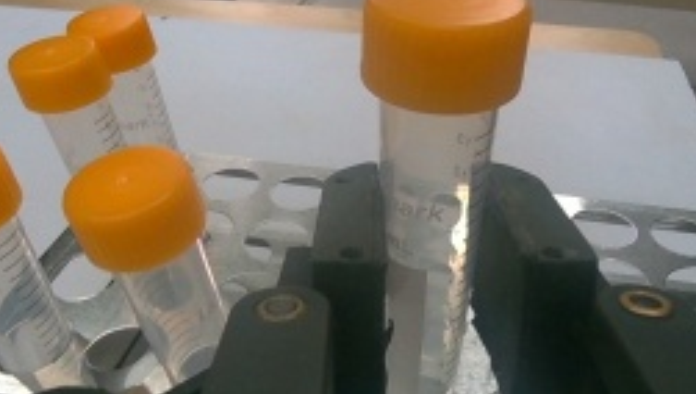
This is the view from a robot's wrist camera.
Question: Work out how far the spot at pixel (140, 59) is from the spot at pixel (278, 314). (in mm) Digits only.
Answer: 120

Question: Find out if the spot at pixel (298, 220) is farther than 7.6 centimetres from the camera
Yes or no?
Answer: Yes.

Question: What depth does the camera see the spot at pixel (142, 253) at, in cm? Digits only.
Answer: 9.8

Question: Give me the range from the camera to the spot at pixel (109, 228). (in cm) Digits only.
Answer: 9.5

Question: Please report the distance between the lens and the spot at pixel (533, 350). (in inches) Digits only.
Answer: 3.0

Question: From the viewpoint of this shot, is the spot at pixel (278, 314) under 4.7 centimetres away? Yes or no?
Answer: No.

